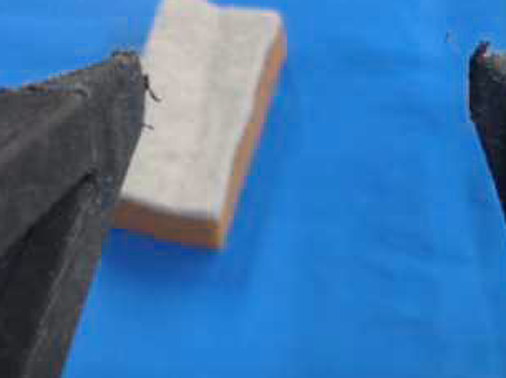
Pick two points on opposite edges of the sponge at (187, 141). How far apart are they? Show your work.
True size ≈ 10.3 cm
Edge pixels: (160, 238), (226, 7)
Apparent size = √((226 − 160)² + (238 − 7)²) = 240 px
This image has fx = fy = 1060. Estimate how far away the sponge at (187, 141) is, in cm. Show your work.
Distance from the camera = focal length × true size / apparent size = 1060 × 10.3 / 240 = 45.5 cm
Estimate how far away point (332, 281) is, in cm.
41.4
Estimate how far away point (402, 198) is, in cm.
43.8
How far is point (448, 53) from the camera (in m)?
0.488
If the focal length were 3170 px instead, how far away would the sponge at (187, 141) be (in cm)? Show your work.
Distance from the camera = focal length × true size / apparent size = 3170 × 10.3 / 240 = 136.0 cm
